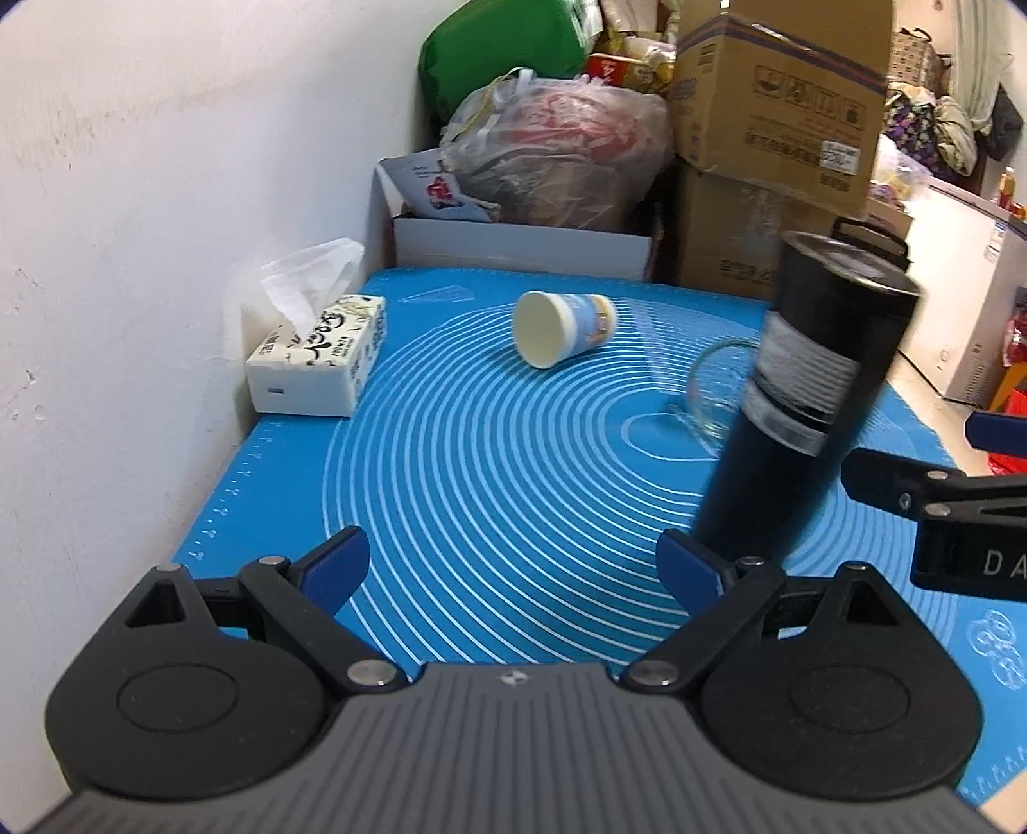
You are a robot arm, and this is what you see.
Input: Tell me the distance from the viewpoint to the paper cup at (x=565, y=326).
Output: About 0.399 m.
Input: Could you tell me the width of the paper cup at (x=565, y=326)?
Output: About 0.061 m.
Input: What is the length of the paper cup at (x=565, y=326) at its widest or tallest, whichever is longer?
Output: About 0.098 m.
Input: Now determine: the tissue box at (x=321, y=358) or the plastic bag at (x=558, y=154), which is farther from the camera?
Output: The plastic bag.
